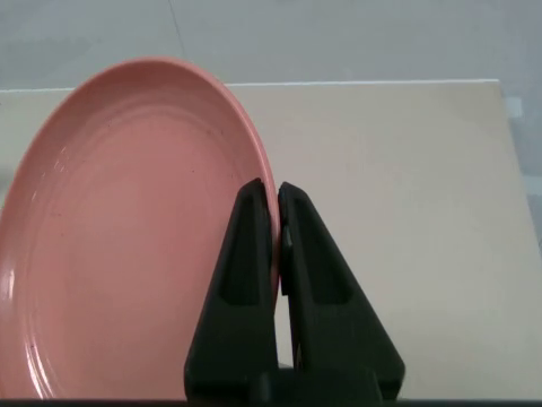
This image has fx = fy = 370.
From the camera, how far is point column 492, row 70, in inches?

Roughly 26.0 inches

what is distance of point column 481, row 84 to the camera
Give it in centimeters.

Roughly 66.6 centimeters

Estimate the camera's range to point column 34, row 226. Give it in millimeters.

Roughly 177 millimeters

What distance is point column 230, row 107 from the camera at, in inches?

Roughly 5.1 inches

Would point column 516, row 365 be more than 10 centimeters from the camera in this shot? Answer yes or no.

Yes

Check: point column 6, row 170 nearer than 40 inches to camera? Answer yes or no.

Yes

